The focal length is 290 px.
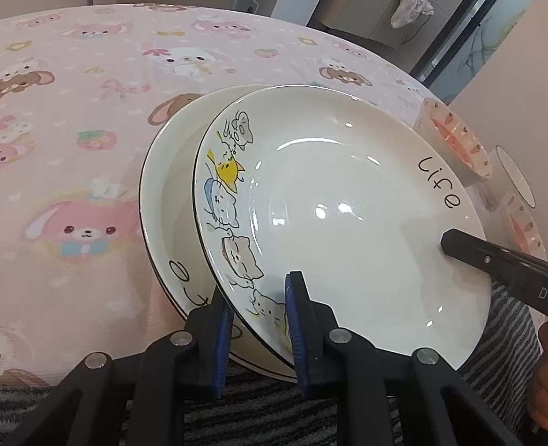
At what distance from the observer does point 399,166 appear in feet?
0.689

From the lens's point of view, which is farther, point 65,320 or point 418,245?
point 418,245

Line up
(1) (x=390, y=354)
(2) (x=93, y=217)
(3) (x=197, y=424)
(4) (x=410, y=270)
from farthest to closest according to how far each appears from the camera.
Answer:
(4) (x=410, y=270) > (2) (x=93, y=217) > (3) (x=197, y=424) > (1) (x=390, y=354)

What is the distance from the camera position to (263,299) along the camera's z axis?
0.115m

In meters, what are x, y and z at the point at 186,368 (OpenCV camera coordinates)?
(-0.023, 0.040, 0.069)

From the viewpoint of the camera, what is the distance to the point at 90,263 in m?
0.138

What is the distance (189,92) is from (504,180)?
0.416 metres

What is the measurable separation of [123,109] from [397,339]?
255 millimetres

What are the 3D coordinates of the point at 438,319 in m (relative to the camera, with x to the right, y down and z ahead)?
(0.104, 0.062, 0.153)

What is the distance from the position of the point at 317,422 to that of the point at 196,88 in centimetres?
26.8

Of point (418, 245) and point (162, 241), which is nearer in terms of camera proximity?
point (162, 241)

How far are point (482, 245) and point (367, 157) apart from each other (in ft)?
0.355

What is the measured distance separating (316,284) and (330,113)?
0.400 feet

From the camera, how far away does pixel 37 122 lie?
0.160 metres

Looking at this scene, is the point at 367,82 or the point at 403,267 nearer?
the point at 403,267

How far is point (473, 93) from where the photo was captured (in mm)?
549

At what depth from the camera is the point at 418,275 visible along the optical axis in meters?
0.175

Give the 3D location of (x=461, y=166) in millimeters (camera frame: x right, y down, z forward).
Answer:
(192, -54, 244)

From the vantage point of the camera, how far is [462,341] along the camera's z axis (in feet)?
0.444

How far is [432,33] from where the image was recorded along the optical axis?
1.515 meters

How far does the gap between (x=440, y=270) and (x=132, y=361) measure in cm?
19.1

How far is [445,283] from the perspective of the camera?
169 mm

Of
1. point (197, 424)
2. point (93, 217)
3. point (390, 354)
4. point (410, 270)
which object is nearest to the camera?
point (390, 354)
